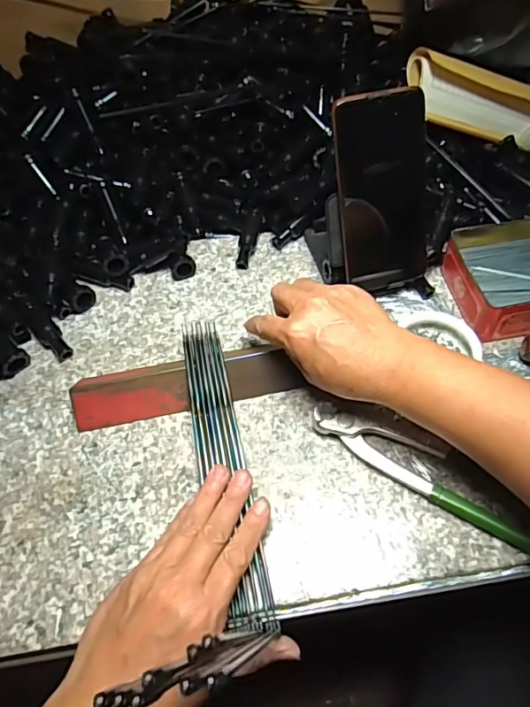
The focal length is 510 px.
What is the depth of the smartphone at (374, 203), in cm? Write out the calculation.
Edge pixels: (378, 91), (387, 289)
True span parallel to the image plane ≈ 17.0 cm
Apparent span = sqrt((387 - 378)^2 + (289 - 91)^2) = 198 px
Distance from the camera = focal length * true span / apparent span = 510 * 17.0 / 198 = 43.8 cm
